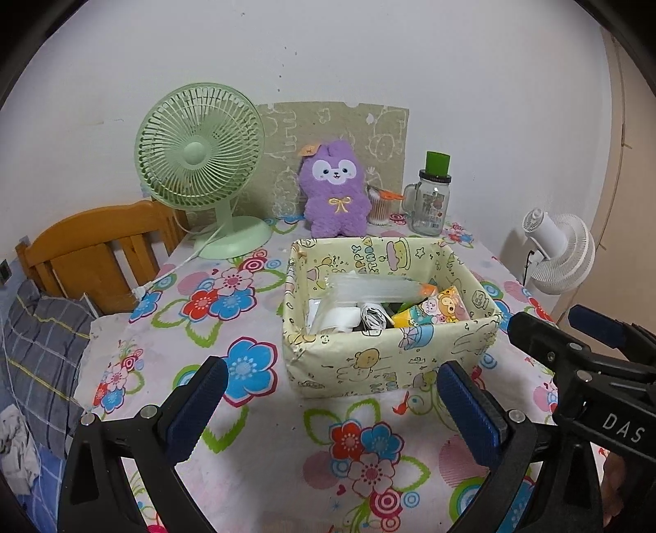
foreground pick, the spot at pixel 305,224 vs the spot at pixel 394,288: spot at pixel 394,288
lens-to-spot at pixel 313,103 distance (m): 0.445
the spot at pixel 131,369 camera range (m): 0.237
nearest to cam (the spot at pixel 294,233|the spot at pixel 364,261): spot at pixel 364,261
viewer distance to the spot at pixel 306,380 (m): 0.201
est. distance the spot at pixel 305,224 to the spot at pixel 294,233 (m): 0.050
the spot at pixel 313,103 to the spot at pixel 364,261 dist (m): 0.404
